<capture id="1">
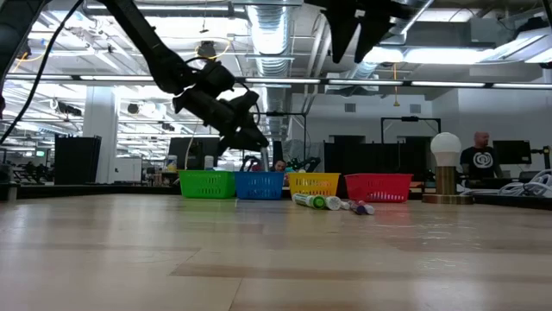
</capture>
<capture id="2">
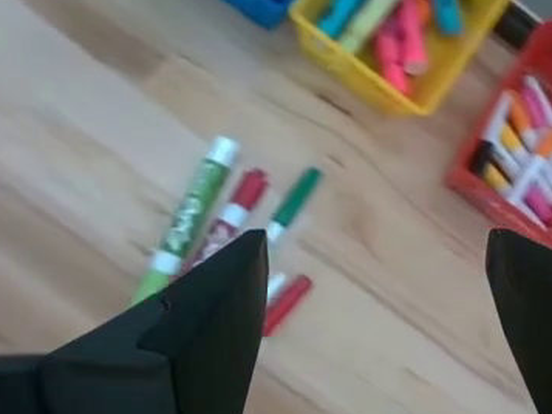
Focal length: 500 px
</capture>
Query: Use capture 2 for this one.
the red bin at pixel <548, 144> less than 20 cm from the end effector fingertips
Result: No
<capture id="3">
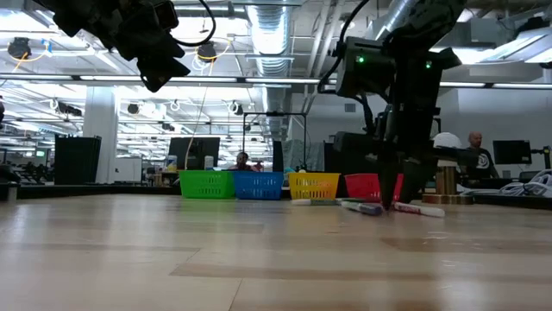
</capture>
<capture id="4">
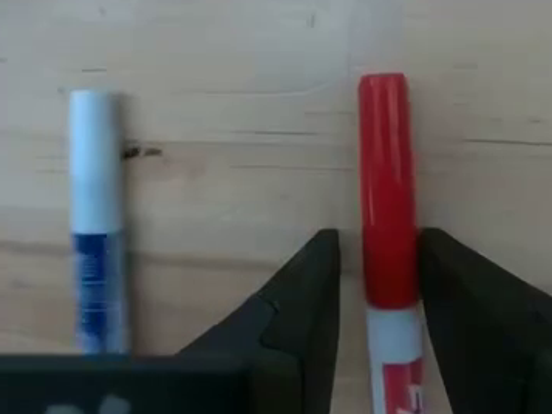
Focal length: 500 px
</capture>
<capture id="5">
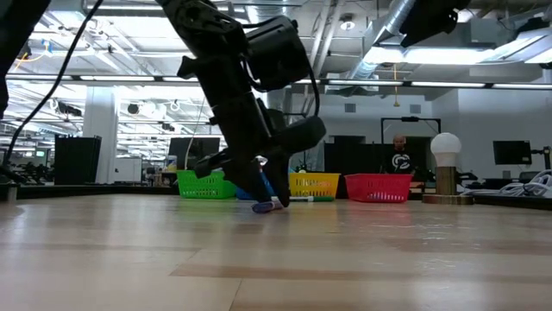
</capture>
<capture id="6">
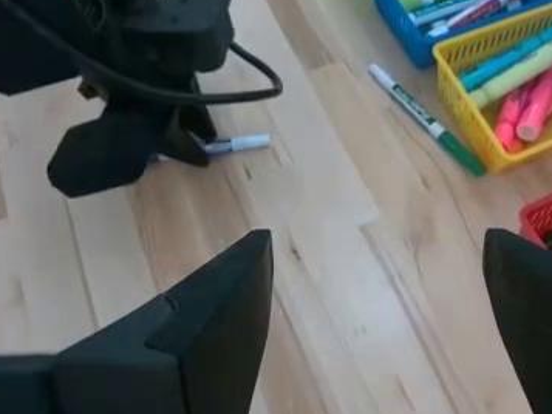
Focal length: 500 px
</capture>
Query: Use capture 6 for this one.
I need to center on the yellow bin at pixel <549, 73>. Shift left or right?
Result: Right, no doubt.
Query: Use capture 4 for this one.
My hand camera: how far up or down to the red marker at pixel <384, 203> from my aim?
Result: I'd say 1.6 cm up.
